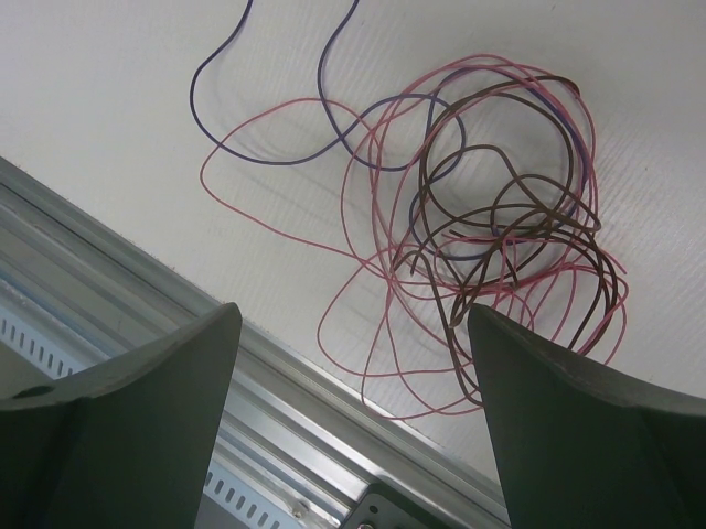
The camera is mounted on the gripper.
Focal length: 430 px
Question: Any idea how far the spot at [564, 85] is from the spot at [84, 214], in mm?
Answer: 325 mm

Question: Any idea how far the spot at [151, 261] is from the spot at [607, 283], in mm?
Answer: 289 mm

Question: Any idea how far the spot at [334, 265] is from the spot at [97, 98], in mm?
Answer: 198 mm

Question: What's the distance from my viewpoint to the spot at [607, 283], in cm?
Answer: 20.9 cm

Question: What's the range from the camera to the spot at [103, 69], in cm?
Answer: 27.9 cm

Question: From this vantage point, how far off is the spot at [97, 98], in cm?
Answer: 28.6 cm

